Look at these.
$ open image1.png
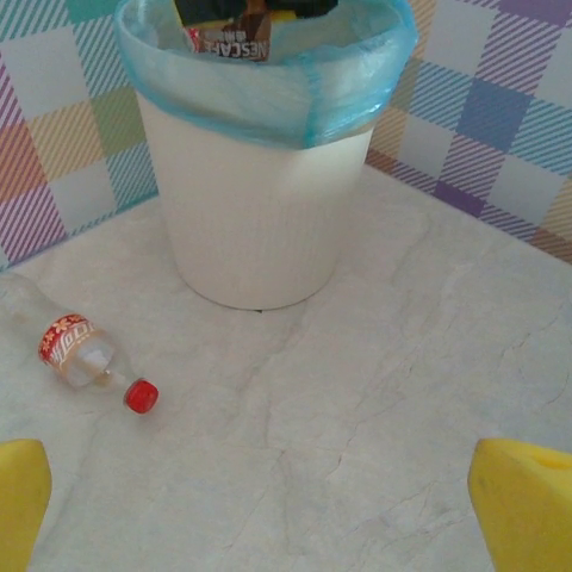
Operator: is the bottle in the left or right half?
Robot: left
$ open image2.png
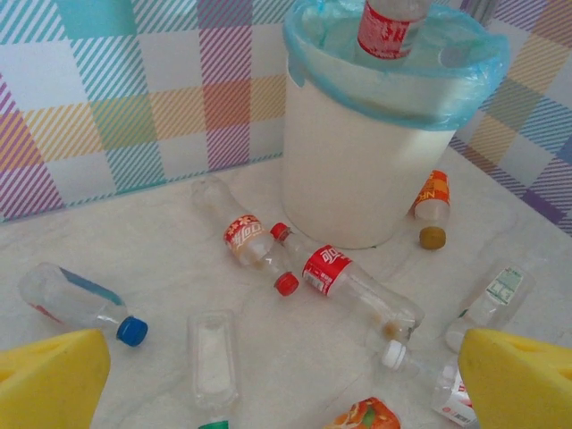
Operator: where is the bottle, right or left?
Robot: left
